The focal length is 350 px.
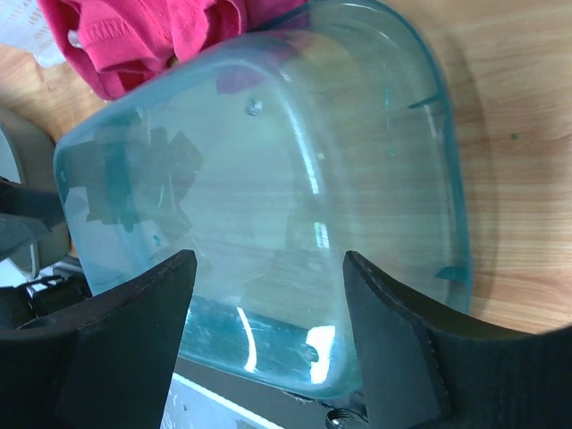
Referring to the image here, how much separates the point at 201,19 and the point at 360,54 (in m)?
0.10

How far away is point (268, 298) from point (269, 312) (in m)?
0.01

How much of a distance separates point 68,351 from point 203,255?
288 mm

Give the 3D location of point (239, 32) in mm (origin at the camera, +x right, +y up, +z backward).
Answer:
(-28, 112, -215)

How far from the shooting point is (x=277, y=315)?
0.31 metres

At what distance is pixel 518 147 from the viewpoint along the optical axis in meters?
0.17

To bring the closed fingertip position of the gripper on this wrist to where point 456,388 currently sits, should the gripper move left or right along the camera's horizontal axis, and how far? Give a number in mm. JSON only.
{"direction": "right", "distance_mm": 35}

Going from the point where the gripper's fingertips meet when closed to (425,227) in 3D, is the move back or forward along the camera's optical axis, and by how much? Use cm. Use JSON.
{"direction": "forward", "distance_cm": 6.5}

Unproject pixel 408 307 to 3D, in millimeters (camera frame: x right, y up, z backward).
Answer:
(31, -23, -85)

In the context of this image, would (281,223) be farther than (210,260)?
No

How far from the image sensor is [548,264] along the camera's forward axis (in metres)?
0.18

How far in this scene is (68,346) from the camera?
63 mm

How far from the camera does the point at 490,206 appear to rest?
190 millimetres

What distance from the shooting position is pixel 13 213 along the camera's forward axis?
1.146ft

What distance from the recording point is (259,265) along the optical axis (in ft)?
1.01

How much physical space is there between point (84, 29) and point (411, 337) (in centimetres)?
27.9

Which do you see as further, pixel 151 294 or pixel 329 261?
pixel 329 261

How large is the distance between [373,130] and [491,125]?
65mm

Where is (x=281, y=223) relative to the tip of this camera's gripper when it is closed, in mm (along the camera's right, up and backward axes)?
(4, 11, -131)

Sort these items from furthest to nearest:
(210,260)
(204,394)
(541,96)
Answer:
1. (204,394)
2. (210,260)
3. (541,96)

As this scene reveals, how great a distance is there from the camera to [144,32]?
0.22 meters

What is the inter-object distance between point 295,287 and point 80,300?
425 mm

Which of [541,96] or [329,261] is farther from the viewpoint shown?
[329,261]

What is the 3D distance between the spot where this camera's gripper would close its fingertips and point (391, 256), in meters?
0.12

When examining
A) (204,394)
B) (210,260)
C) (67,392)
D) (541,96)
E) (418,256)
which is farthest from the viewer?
(204,394)

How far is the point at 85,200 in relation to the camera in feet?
1.10

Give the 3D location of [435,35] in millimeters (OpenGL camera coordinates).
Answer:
(82, 95, -185)
